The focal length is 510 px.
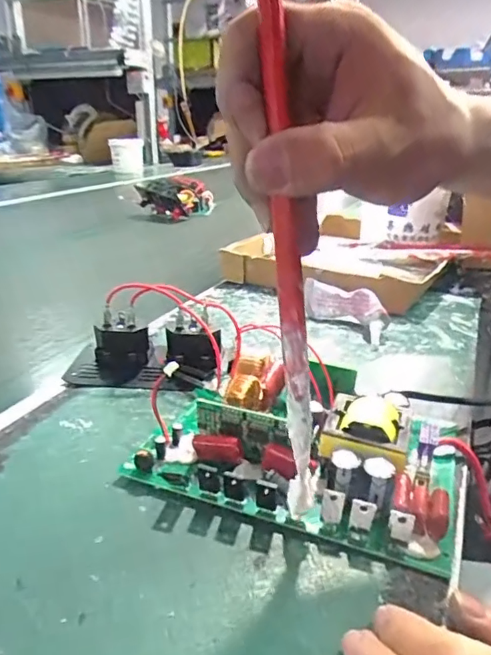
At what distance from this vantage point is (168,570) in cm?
22.8

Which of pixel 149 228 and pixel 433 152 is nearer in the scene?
pixel 433 152

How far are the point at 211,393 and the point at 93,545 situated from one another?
13.8 cm

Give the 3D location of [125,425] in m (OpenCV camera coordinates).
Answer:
(-0.078, 0.063, 0.333)

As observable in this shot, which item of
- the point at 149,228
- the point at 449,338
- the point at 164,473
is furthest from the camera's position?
the point at 149,228

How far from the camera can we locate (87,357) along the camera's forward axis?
407mm

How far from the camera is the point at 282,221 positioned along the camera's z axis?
7.99 inches

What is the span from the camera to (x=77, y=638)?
197 millimetres

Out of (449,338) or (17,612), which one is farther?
(449,338)

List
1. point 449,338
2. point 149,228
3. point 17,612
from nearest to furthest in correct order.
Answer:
point 17,612 → point 449,338 → point 149,228

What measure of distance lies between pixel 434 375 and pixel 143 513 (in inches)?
10.02

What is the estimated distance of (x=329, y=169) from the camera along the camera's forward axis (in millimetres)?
184

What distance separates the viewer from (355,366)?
42.1cm

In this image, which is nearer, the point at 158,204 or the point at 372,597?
the point at 372,597

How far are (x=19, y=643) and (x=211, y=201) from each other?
3.841 feet

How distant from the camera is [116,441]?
1.035 ft

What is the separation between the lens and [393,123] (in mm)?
195

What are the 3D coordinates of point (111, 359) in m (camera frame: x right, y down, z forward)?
(-0.105, 0.025, 0.401)

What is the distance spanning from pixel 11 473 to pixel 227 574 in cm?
13.7

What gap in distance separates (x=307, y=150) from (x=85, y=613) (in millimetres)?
200

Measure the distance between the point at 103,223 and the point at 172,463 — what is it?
39.29 inches

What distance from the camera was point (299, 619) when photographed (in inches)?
8.20

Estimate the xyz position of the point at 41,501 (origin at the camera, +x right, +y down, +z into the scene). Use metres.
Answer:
(-0.105, 0.090, 0.265)
